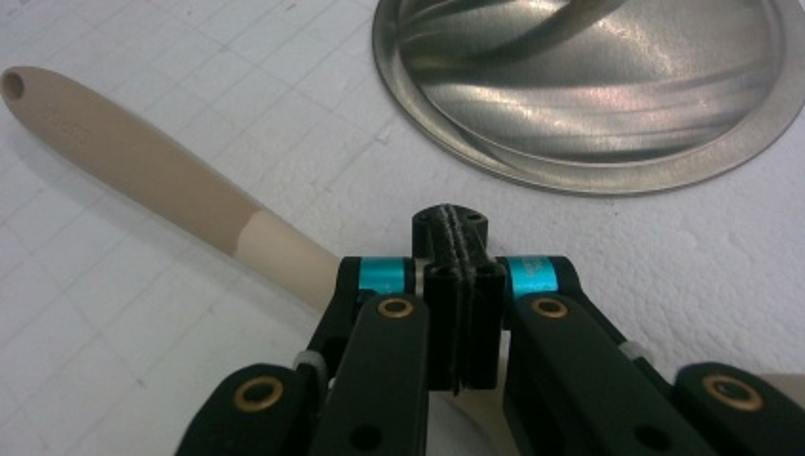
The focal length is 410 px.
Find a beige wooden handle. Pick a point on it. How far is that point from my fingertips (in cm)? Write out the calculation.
Where the fingertips would meet: at (434, 251), depth ≈ 11.2 cm
Beige wooden handle: at (101, 137), depth ≈ 12.6 cm
Ahead = object depth - fingertip depth = 12.6 - 11.2 = 1.4 cm
Right of the fingertips ≈ -10.2 cm
Down from the fingertips ≈ -3.4 cm
Distance = √(ahead² + right² + down²) = √(1.4² + (-10.2)² + (-3.4)²) = 10.8 cm
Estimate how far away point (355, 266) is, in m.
0.082
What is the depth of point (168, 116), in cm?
14.7
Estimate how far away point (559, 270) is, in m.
0.077
